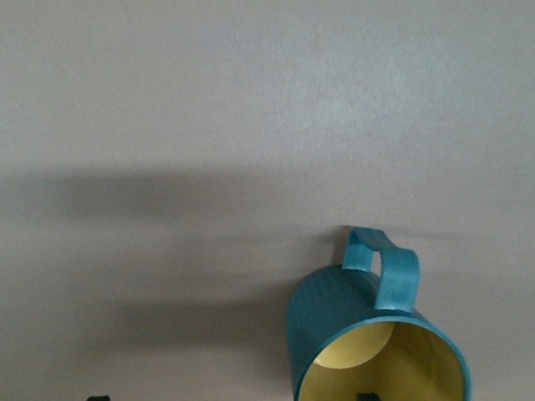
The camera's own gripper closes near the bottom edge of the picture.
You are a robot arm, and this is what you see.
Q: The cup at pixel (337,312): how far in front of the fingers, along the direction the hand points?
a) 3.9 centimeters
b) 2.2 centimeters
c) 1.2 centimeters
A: a
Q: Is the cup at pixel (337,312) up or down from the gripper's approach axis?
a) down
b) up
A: b
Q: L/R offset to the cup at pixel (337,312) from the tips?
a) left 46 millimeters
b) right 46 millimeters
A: b
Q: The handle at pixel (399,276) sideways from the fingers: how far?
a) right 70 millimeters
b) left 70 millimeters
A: a
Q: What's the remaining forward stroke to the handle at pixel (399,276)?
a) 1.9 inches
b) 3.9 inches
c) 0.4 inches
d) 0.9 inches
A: d
